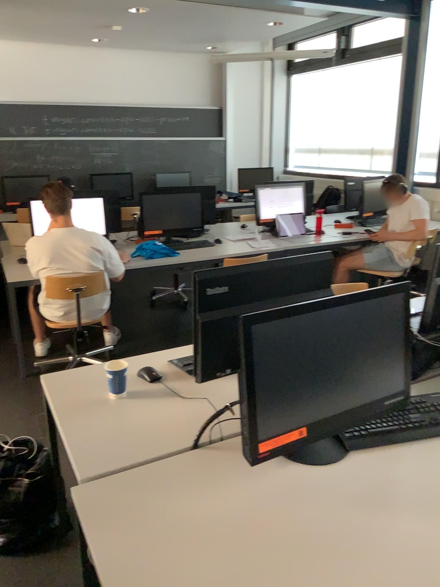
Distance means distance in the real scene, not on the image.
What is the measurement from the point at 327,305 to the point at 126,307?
370cm

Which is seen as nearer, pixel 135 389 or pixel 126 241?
pixel 135 389

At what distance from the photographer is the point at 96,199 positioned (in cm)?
391

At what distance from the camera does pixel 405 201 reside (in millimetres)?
4332

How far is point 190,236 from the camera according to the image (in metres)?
4.39

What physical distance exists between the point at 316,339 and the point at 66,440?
0.79 meters

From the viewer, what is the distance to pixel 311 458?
1.36 meters

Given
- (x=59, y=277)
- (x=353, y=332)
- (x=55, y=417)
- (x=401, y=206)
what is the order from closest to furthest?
(x=353, y=332) → (x=55, y=417) → (x=59, y=277) → (x=401, y=206)

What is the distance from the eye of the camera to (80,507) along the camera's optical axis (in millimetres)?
1182

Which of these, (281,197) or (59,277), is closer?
(59,277)

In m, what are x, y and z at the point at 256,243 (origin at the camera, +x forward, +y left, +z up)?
(4.32, -0.33, 0.39)

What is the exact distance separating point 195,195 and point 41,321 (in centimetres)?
202

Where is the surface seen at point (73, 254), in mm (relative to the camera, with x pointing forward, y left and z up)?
(3051, 910, 203)

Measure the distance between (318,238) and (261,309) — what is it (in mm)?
3323

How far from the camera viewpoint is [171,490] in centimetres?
125

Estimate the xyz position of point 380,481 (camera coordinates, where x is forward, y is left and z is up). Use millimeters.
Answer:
(1286, -425, -512)

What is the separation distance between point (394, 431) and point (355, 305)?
433 millimetres

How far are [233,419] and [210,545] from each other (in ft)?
1.69

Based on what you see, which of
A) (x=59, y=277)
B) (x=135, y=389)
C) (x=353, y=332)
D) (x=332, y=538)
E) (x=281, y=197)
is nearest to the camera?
(x=332, y=538)

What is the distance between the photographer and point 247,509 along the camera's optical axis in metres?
1.18

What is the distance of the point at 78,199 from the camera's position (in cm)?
391

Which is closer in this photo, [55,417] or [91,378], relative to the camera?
[55,417]

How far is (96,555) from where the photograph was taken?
1.06 meters
